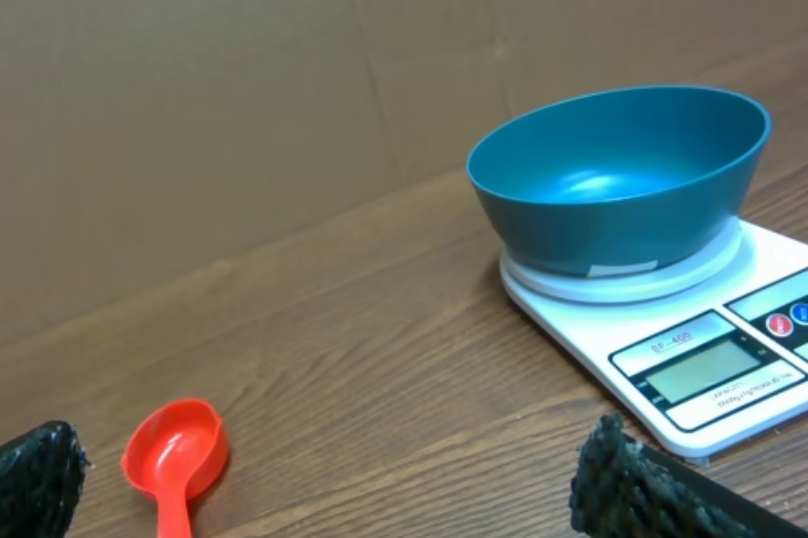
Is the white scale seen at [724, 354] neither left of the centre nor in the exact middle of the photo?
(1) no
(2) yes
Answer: 2
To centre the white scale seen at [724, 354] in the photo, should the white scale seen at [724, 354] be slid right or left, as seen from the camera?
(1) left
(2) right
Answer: 1
